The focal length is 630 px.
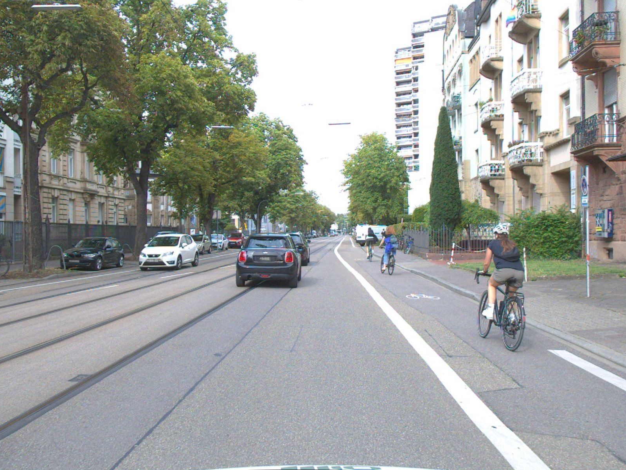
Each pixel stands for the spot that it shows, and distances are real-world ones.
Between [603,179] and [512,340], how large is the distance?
61.7ft

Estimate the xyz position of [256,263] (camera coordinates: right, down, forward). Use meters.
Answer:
(-1.50, 0.72, 16.53)

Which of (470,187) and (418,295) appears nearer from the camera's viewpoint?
(418,295)

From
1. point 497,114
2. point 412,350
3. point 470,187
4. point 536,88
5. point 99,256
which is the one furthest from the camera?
point 470,187

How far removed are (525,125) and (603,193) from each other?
412 inches

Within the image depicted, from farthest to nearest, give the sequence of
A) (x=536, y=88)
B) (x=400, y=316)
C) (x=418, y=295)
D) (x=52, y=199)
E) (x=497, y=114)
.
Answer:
(x=52, y=199), (x=497, y=114), (x=536, y=88), (x=418, y=295), (x=400, y=316)

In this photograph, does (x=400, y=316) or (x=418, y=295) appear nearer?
(x=400, y=316)

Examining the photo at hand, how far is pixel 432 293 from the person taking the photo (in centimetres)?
1611

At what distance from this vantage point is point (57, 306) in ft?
41.8

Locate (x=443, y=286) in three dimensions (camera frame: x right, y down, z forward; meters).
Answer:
(3.87, 1.44, 18.86)

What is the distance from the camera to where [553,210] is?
26858 mm

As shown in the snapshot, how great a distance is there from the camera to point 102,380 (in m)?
6.28

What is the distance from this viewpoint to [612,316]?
1116 centimetres

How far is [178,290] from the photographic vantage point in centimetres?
1627

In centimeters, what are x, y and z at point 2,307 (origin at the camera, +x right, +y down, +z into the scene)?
(-630, 140, 1270)

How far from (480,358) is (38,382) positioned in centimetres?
517

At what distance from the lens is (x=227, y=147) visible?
51.6 metres

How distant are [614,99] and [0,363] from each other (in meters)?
23.8

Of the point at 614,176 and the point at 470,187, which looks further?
the point at 470,187

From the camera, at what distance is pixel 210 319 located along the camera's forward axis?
1077 cm

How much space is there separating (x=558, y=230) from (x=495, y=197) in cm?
1552

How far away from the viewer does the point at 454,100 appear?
53547 mm

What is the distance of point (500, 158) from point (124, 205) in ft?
121
